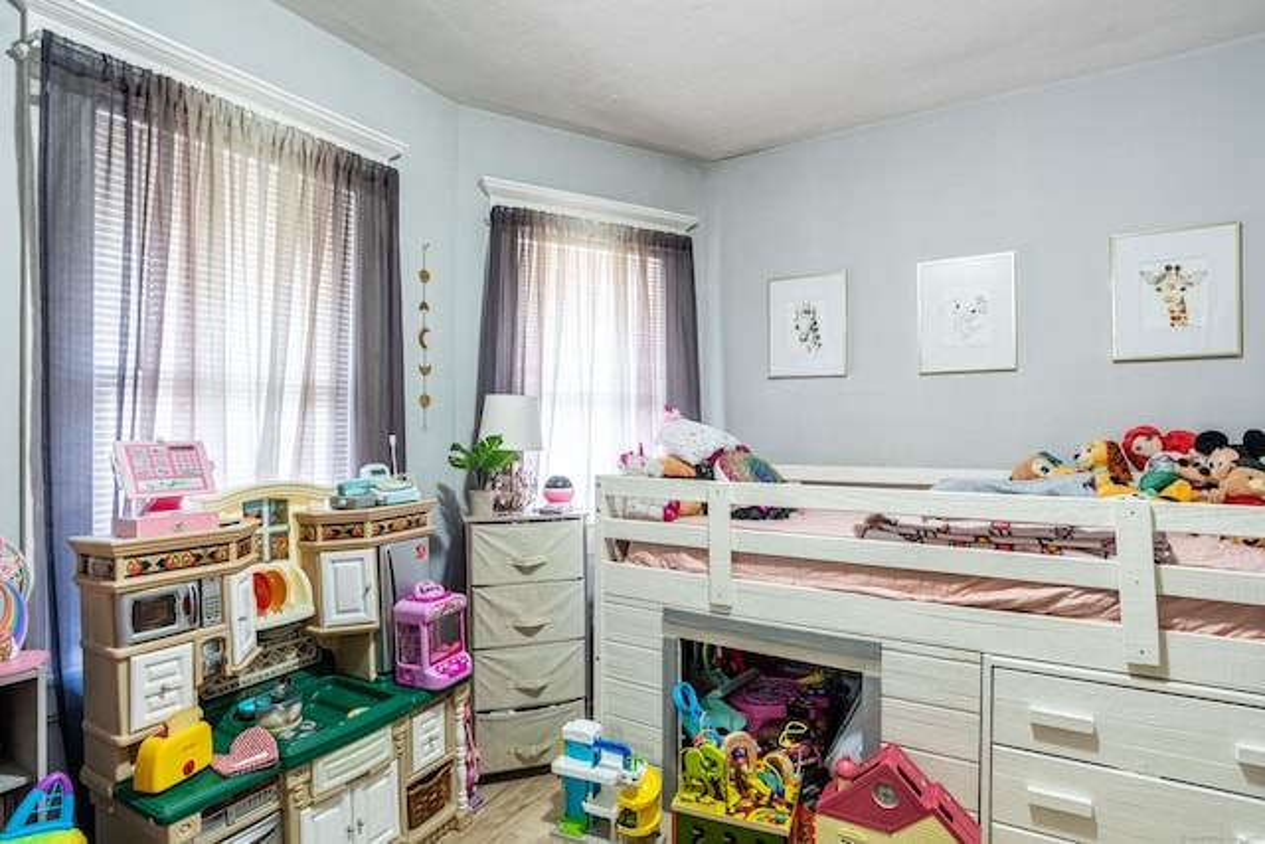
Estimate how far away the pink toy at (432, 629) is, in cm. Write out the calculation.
Opposite edges: (432, 581), (432, 691)
True size ~ 35.8 cm
Size in pixels = 691 - 581 = 110 px
Focal length ~ 660 px
Distance from the camera = focal length * true size / size in pixels = 660 * 35.8 / 110 = 214.8 cm
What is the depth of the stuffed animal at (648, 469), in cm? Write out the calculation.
Opposite edges: (641, 446), (641, 518)
True size ~ 25.9 cm
Size in pixels = 518 - 446 = 72 px
Distance from the camera = focal length * true size / size in pixels = 660 * 25.9 / 72 = 237.4 cm
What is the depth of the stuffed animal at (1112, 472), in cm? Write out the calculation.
Opposite edges: (1083, 444), (1139, 494)
True size ~ 28.1 cm
Size in pixels = sqrt((1139 - 1083)**2 + (494 - 444)**2) = 75 px
Distance from the camera = focal length * true size / size in pixels = 660 * 28.1 / 75 = 247.3 cm
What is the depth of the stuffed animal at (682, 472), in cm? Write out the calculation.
Opposite edges: (669, 454), (669, 521)
True size ~ 25.4 cm
Size in pixels = 521 - 454 = 67 px
Distance from the camera = focal length * true size / size in pixels = 660 * 25.4 / 67 = 250.2 cm
